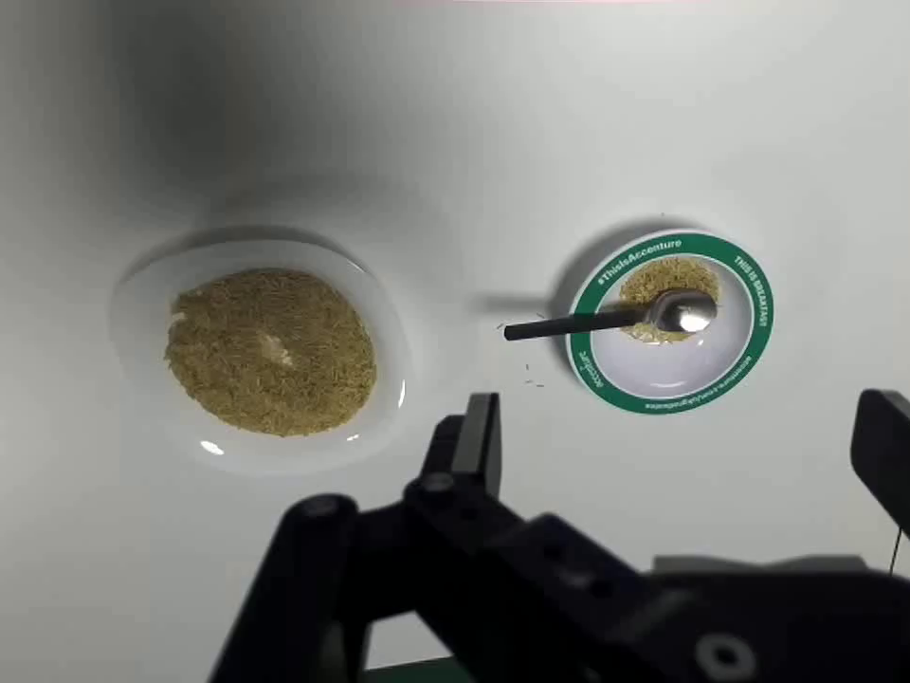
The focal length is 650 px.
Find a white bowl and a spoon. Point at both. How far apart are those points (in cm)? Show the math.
White bowl: at (241, 452), depth ~ 55.1 cm
Spoon: at (679, 311), depth ~ 51.9 cm
Difference across the image ~ 38.4 cm
Depth difference = 55.1 - 51.9 = 3.2 cm
Straight-line distance = sqrt(difference across the image**2 + depth difference**2) = sqrt(38.4**2 + 3.2**2) = 38.5 cm
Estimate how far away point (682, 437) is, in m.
0.628
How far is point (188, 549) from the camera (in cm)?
62.7
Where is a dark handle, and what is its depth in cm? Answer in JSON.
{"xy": [616, 319], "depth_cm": 49.9}
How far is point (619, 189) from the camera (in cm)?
49.6
